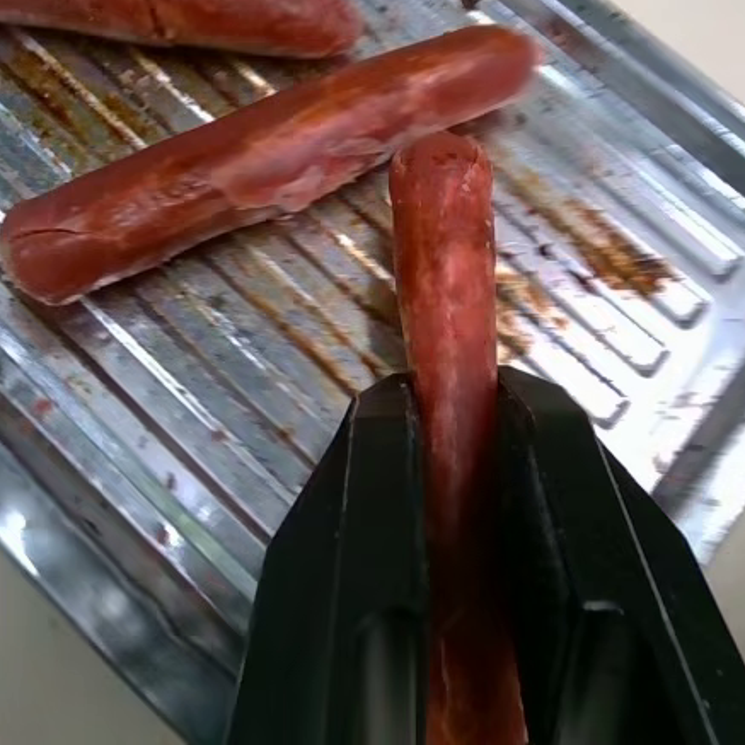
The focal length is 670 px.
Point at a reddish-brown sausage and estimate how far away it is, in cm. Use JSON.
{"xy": [265, 161], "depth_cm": 11.1}
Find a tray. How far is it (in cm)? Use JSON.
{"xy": [132, 433], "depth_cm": 10.6}
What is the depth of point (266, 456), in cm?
10.9
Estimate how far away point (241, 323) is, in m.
0.116
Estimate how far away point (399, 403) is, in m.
0.085
